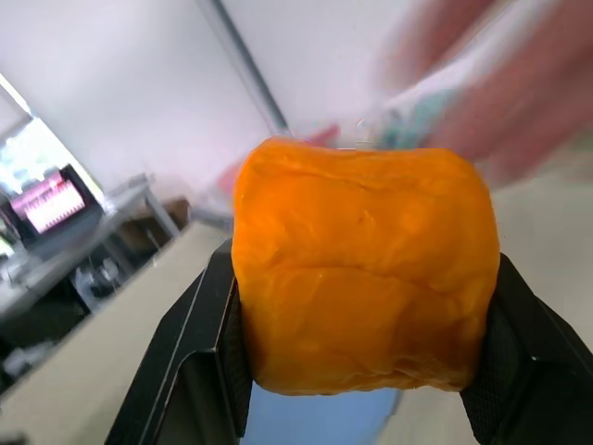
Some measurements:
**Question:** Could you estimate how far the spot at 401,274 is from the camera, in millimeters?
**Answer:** 62

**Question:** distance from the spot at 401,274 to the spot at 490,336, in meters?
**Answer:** 0.020

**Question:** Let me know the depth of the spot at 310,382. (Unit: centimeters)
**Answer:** 6.8

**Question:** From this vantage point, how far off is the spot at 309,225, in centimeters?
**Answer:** 6.2

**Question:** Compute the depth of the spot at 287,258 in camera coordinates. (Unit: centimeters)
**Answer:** 6.2

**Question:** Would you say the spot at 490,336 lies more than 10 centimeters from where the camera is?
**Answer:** no

